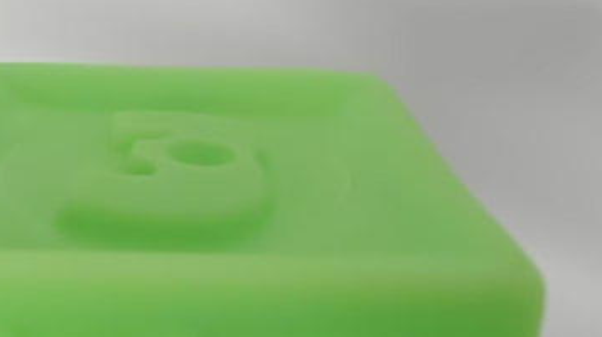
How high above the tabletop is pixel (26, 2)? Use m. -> About 0.000 m
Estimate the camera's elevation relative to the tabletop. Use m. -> About 0.244 m
